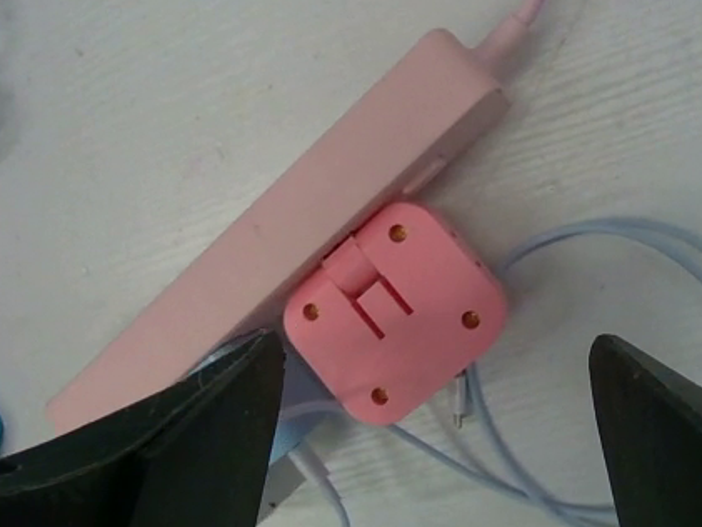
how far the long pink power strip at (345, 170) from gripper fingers 7.7cm
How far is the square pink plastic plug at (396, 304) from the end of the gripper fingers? 6.3cm
